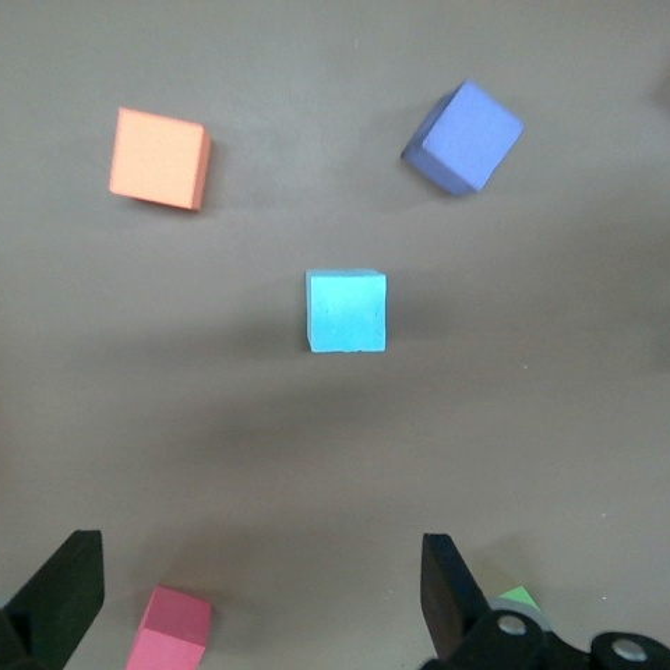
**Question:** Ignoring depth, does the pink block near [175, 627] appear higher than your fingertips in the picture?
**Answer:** No.

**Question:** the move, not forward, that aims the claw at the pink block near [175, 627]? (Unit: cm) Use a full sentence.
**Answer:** The alignment correction needed for the pink block near [175, 627] in the end effector's frame is 10.3 cm left and 22.8 cm down.

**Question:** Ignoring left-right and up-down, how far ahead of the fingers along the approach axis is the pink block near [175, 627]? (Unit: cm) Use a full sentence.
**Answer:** Projected onto the approach axis, the distance from the fingertips to the pink block near [175, 627] comes to 30.8 cm.

